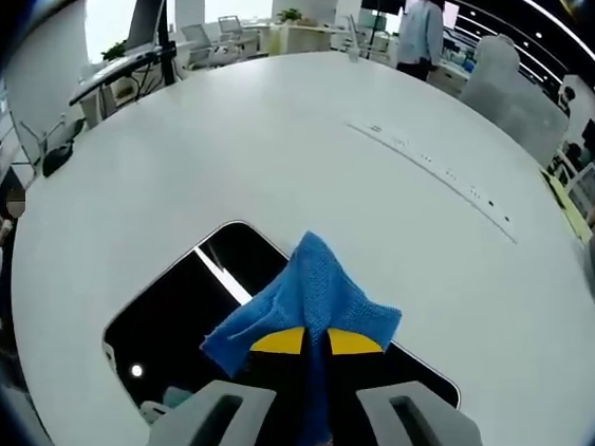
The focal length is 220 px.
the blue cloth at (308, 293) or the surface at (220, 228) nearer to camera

The blue cloth at (308, 293) is in front.

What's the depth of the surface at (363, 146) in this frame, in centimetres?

Approximately 26.5 centimetres.

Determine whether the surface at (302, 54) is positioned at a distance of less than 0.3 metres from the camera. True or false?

False

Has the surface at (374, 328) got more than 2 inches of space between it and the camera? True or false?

True

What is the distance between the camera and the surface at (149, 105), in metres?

The camera is 0.357 metres from the surface at (149, 105).

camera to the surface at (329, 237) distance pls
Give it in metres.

The camera is 0.180 metres from the surface at (329, 237).

